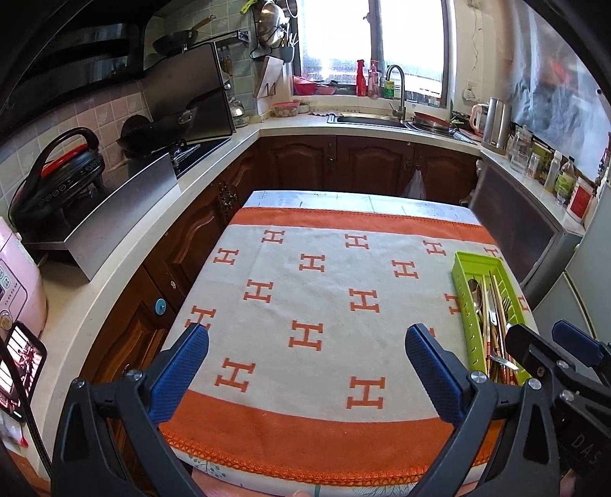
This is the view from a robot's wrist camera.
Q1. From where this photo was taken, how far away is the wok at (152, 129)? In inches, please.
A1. 21.5 in

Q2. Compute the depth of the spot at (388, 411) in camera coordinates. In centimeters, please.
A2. 23.6 cm

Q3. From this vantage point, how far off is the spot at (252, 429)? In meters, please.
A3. 0.227 m

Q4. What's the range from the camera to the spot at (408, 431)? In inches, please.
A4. 8.3 in

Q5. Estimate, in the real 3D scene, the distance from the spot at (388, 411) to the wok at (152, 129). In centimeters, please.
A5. 89.2 cm

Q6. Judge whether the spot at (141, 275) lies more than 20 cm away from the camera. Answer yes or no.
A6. Yes

